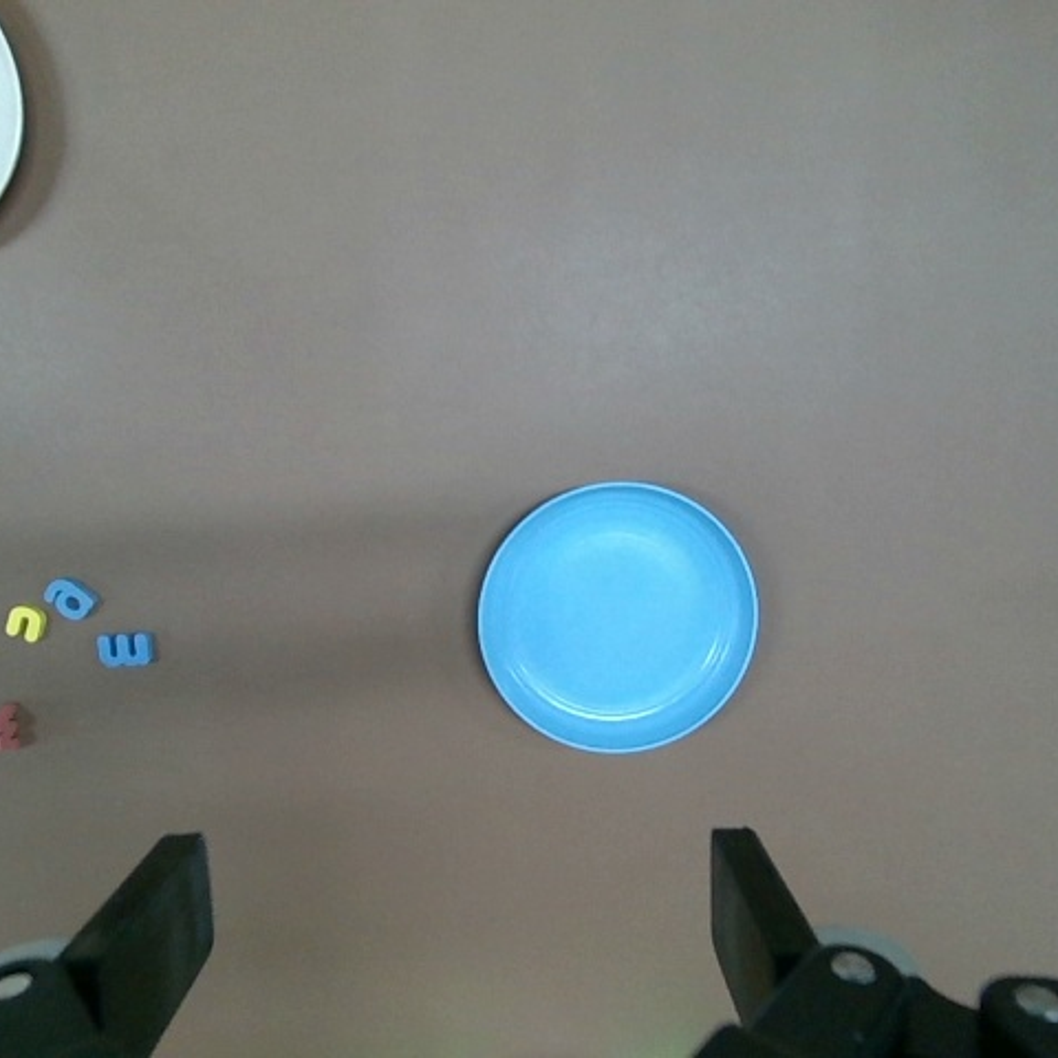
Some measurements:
**Question:** Measured side to side, is the blue plate @ 618,600 larger than 0.1 m?
**Answer:** Yes

**Question:** Distance of the blue plate @ 618,600 from the lens (m)?
**Answer:** 0.619

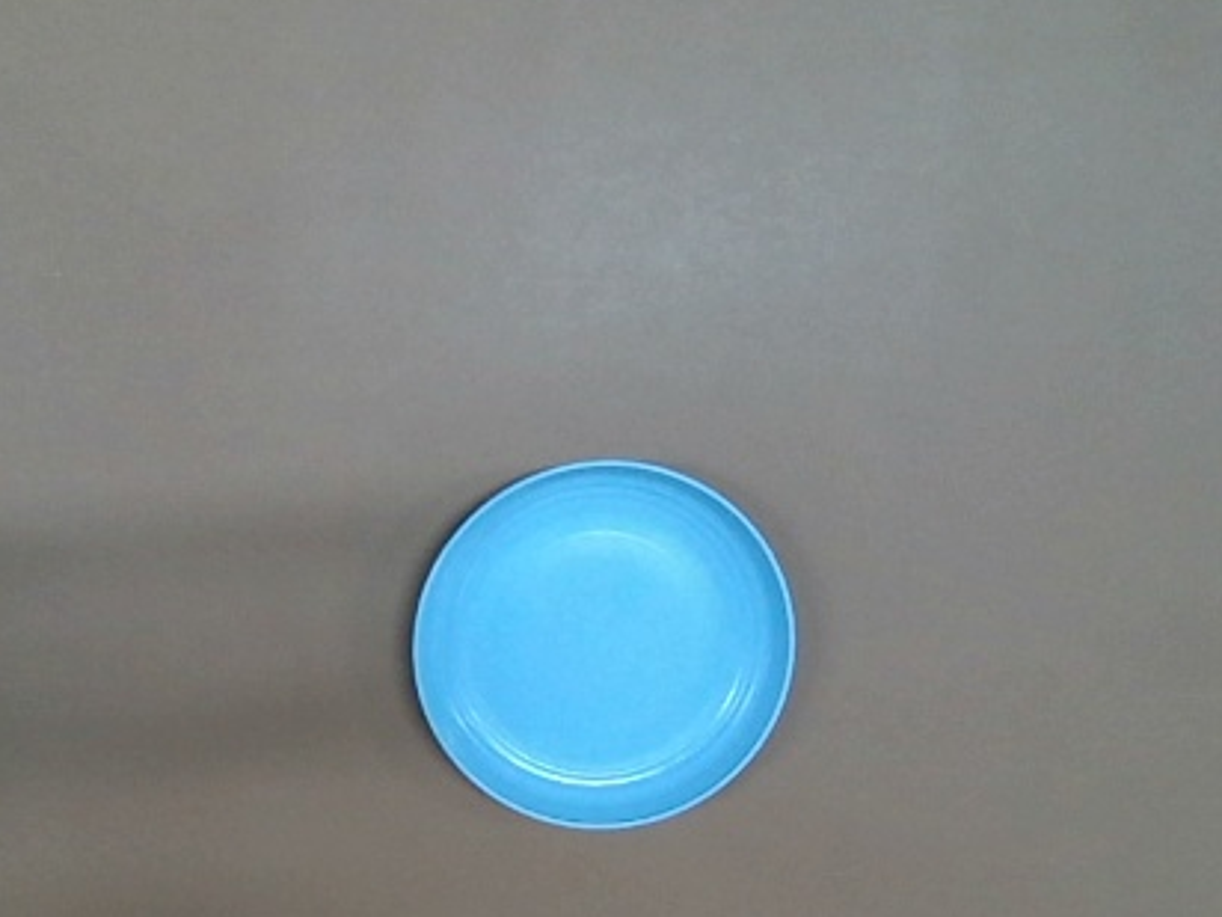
**Question:** Distance of the blue plate @ 606,618 from the lens (m)?
**Answer:** 0.611

